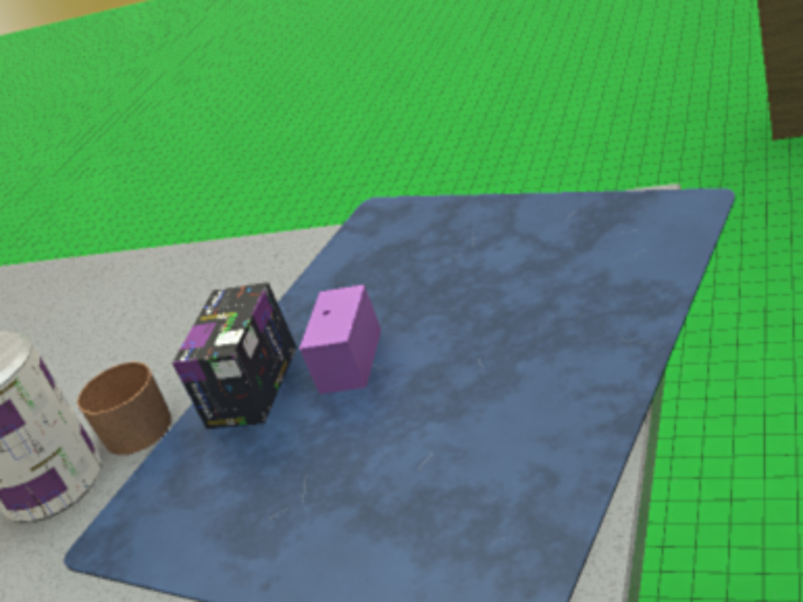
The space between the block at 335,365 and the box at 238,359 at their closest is 3.0 cm.
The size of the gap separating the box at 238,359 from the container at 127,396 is 3.3 cm.
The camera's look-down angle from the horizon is 32°.
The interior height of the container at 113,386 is 3.3 cm.
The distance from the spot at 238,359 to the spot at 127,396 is 12.8 cm.
